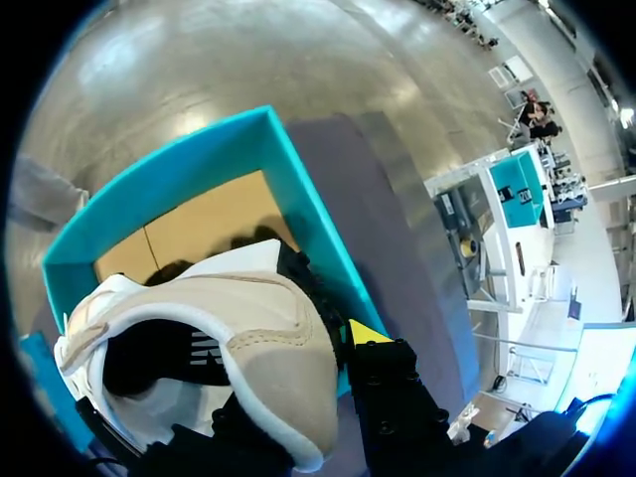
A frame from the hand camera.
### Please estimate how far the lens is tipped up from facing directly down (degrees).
Approx. 19°.

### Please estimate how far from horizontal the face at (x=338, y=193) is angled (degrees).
Approx. 0°.

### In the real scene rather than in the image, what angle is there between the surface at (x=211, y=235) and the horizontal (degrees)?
Approx. 1°.

